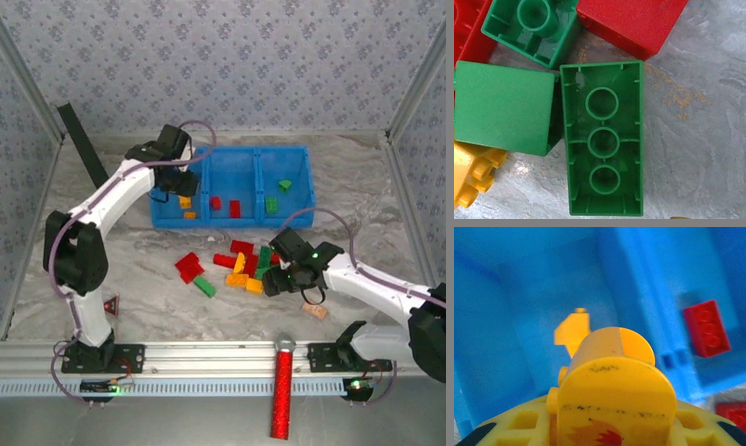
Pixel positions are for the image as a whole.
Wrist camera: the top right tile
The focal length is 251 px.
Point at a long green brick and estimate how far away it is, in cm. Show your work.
Location: (603, 139)
Edge pixels: (564, 140), (642, 138)
Apparent size = √((642 − 564)² + (140 − 138)²) = 78 px
Physical size ≈ 3.1 cm
Distance = focal length × physical size ÷ apparent size = 251 × 3.1 ÷ 78 = 10.0 cm
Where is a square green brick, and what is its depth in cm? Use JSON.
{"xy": [503, 105], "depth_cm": 9.4}
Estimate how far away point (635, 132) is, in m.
0.10
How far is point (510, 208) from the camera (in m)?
0.14
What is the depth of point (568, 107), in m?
0.10
